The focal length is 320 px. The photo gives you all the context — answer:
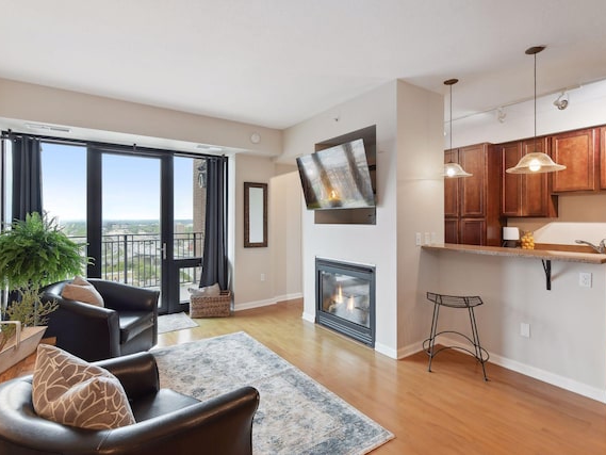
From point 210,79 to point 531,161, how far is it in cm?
314

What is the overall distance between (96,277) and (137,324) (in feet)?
5.03

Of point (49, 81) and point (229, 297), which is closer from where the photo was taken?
point (49, 81)

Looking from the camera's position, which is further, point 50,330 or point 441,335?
point 441,335

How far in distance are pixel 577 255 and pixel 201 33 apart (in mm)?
3375

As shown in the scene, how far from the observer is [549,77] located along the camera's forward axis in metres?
3.22

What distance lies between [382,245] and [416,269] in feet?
1.45

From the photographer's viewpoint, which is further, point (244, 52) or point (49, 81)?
point (49, 81)

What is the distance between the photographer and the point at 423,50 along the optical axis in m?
2.70

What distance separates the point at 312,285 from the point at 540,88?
134 inches

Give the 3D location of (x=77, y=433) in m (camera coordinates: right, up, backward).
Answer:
(-0.72, -0.66, -1.02)

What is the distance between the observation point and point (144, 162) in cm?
449

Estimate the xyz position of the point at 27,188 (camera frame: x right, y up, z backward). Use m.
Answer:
(-3.05, 0.44, -3.49)

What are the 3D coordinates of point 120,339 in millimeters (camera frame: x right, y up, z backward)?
(-1597, -979, -2794)

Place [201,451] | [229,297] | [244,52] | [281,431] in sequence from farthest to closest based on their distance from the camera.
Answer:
[229,297] → [244,52] → [281,431] → [201,451]

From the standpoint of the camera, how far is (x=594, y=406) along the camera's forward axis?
2.45 m

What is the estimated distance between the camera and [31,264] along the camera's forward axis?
2.71m

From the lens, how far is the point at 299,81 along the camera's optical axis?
10.8ft

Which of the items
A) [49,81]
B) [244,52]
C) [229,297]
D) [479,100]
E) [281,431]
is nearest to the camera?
[281,431]

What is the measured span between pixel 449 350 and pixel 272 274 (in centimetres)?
287

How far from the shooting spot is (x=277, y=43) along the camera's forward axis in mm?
2566

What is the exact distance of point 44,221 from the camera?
323 centimetres

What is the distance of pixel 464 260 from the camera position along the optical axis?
11.3 ft
